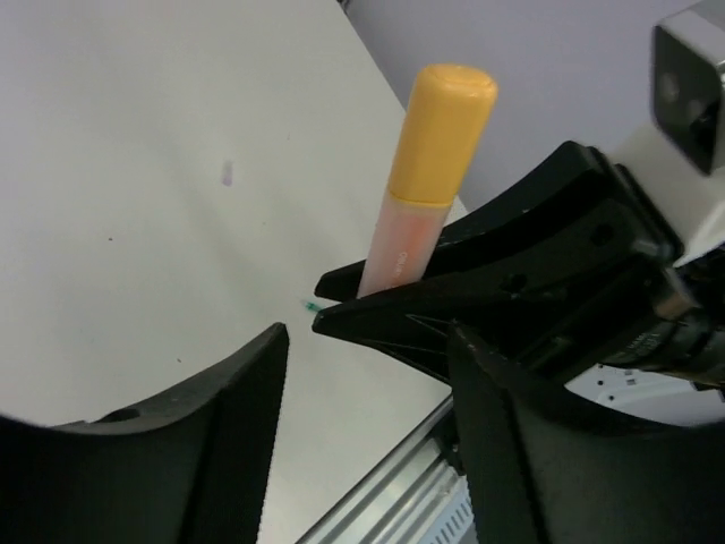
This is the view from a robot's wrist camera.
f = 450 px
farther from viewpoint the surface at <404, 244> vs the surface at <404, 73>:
surface at <404, 73>
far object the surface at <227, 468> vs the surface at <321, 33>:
surface at <321, 33>
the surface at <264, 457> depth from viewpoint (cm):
11.6
